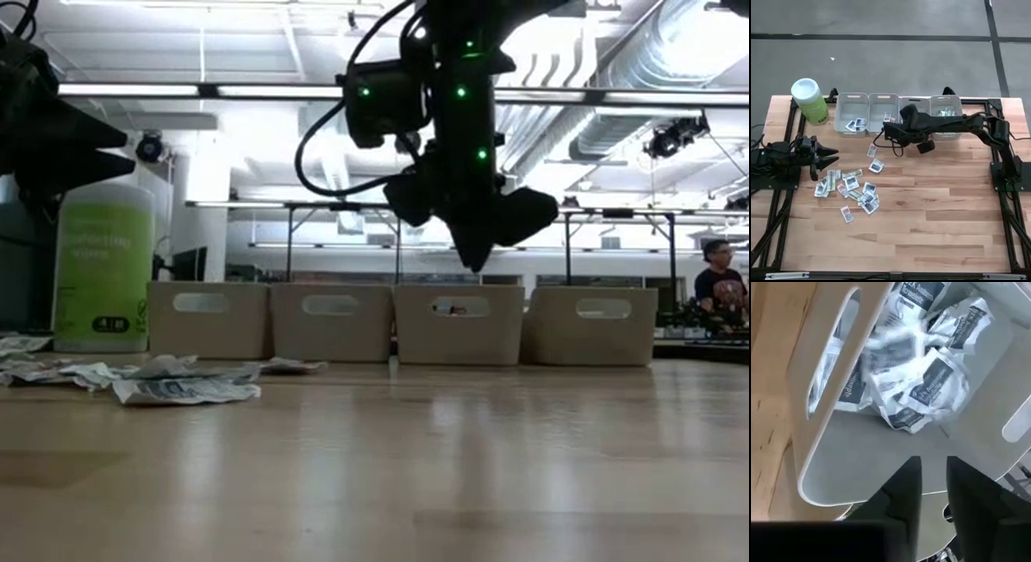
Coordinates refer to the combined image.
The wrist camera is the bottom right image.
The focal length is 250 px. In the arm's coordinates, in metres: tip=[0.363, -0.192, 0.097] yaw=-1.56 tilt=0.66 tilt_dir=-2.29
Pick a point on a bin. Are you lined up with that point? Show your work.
Bin: at (815, 485)
Where the gripper would land if lowered vertically: (857, 365)
Error right in the picture: about -0.049 m
Error up in the picture: about -0.024 m
Picture right, in the arm's axes = (cos(yaw), sin(yaw)) = (cos(-1.56), sin(-1.56)) = (0.011, -1.000)
Picture up, in the arm's axes = (-sin(yaw), cos(yaw)) = (1.000, 0.011)
Move = error right * picture right + error up * picture up = -0.049 * (0.011, -1.000) + (-0.024) * (1.000, 0.011) = (-0.025, 0.049) m
Target = tip + move = (0.363, -0.192) + (-0.025, 0.049) = (0.338, -0.143) m
Distance to move = sqrt((-0.025)^2 + 0.049^2) = 0.055 m
Lined up (within 0.02 m)? 0.055 >= 0.02, so no
